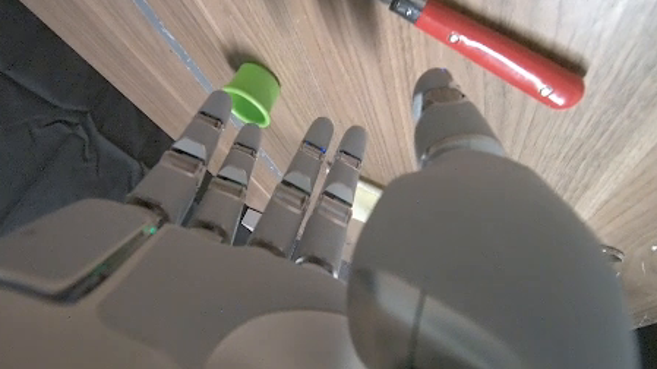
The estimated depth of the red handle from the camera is 16.2 cm.
